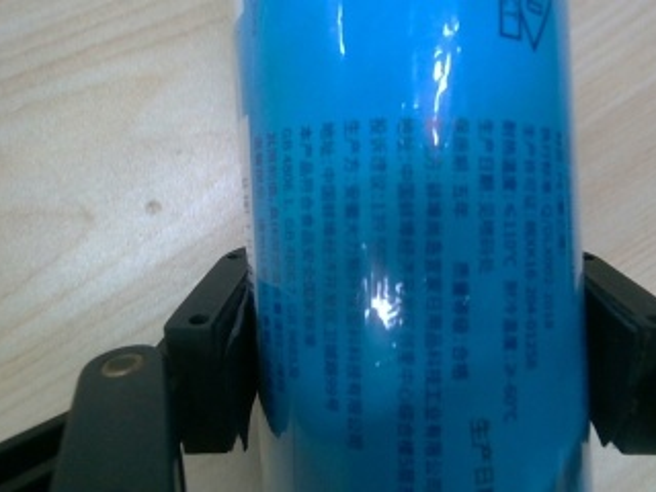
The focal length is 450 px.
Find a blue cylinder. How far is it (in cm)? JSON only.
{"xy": [406, 148], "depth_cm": 4.7}
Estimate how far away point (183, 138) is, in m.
0.107
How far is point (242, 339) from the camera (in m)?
0.070
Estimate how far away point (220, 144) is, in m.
0.109
